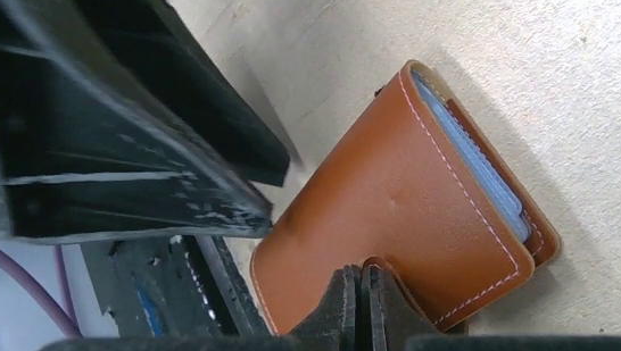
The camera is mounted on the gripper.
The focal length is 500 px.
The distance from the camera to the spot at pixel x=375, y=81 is 0.183 m.
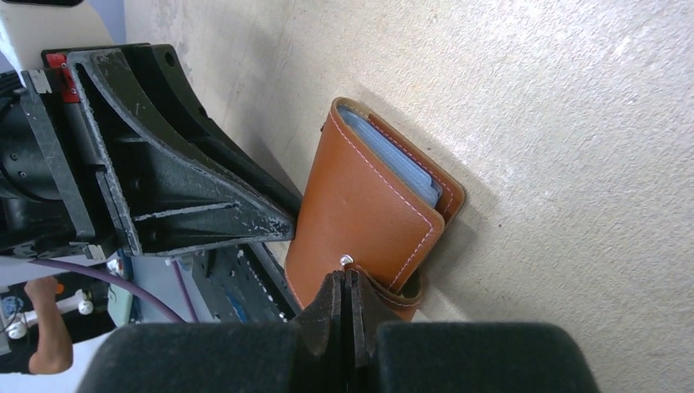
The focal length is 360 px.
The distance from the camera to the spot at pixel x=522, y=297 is 0.125 m.
